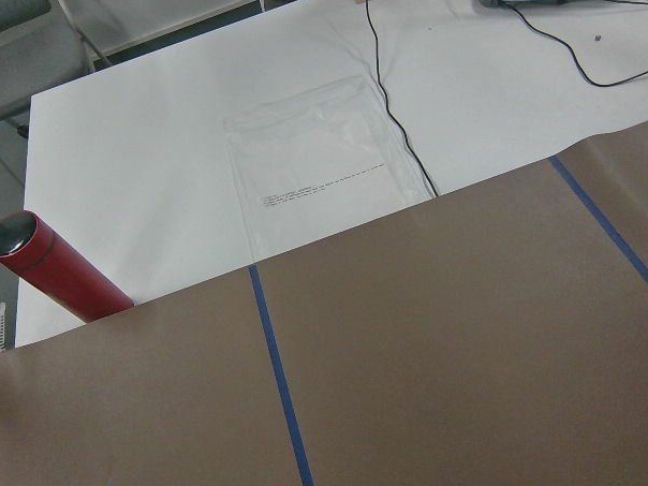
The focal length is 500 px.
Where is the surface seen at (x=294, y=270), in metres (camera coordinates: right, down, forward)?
(-0.036, 0.034, 0.607)

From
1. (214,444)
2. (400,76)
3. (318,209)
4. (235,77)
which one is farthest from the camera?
(235,77)

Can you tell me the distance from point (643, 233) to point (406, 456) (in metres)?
0.357

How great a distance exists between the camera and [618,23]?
89.1cm

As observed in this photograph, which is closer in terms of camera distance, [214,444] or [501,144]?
[214,444]

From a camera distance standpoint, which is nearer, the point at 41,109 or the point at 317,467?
the point at 317,467

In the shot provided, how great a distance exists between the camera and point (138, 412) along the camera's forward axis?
21.47 inches

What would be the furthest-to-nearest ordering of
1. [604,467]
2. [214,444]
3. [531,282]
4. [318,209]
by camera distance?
1. [318,209]
2. [531,282]
3. [214,444]
4. [604,467]

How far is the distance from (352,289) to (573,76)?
0.572 m

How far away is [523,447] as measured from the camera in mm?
463

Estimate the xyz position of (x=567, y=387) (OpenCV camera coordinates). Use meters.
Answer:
(0.235, 0.140, 0.484)

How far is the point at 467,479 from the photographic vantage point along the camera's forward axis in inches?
18.01

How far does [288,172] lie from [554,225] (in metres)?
0.425

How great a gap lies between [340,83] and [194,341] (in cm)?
56.9

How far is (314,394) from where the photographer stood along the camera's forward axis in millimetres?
523

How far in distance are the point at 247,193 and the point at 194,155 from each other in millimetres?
149

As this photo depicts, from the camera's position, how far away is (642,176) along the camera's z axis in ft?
1.944

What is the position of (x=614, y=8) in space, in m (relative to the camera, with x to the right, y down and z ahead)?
(0.532, -0.431, 0.913)

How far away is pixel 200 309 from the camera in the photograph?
60.0cm

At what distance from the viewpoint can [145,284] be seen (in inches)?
30.11

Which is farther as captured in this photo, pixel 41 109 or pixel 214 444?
pixel 41 109

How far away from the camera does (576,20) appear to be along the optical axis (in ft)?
2.994

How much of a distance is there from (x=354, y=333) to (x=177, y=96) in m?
0.675
